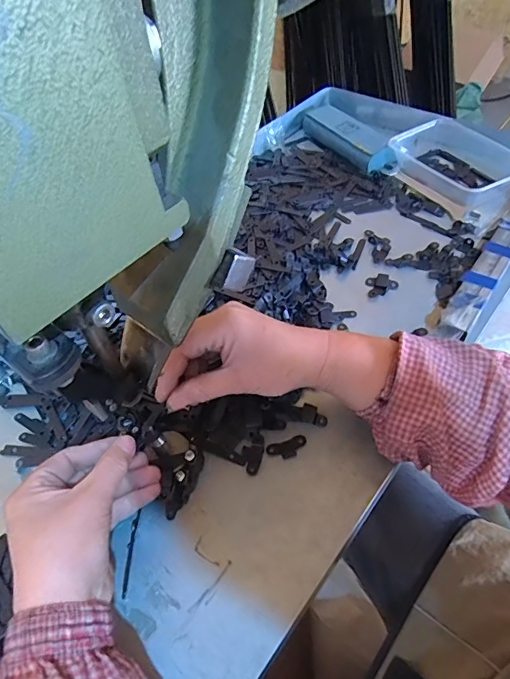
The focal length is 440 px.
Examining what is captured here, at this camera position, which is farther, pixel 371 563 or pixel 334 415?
pixel 371 563

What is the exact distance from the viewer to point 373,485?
1.154 feet

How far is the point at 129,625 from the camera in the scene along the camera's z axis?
309mm

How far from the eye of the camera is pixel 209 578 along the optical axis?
12.71 inches

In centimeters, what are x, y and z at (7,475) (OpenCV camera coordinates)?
(-21.2, 11.7, 38.7)

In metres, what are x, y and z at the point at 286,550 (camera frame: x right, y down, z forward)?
(0.023, 0.156, 0.329)

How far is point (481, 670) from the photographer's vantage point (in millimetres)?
428

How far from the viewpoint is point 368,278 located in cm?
48.9

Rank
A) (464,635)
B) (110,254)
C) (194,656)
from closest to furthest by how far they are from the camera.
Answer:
(110,254)
(194,656)
(464,635)

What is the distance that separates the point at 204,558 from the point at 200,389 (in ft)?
0.41

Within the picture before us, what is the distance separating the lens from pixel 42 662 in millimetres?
230

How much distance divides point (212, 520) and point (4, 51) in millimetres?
317

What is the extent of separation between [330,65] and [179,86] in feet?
4.95

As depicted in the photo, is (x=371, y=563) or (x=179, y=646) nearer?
(x=179, y=646)

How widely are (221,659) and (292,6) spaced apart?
146.4 centimetres

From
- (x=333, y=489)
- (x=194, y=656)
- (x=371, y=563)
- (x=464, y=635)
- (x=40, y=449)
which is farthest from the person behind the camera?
(x=371, y=563)

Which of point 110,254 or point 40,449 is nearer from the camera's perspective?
point 110,254

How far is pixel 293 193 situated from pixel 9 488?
0.46 metres

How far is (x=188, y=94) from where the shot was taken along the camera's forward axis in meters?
0.21

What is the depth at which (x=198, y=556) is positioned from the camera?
333 millimetres

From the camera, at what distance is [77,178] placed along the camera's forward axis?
0.15 m

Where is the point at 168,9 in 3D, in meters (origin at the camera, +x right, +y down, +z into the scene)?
(-0.035, -0.134, 0.181)

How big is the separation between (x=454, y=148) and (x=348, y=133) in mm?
157
